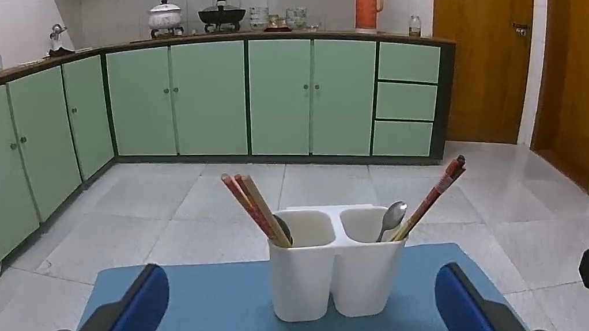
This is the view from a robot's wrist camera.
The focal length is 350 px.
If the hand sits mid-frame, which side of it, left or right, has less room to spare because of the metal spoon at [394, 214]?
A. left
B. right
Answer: B. right
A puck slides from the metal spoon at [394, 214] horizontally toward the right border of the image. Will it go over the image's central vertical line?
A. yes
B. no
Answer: B. no
